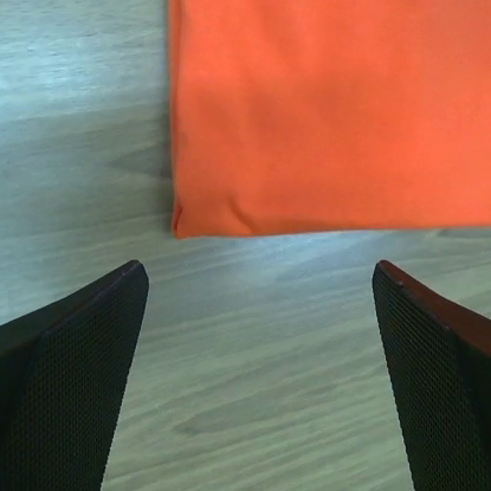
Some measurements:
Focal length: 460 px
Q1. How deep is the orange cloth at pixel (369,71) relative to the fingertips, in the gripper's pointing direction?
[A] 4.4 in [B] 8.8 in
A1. A

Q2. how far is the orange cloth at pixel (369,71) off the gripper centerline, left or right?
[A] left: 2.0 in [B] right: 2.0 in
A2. B

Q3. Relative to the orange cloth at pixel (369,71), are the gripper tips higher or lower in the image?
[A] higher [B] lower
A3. B

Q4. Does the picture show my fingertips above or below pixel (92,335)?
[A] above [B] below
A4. A

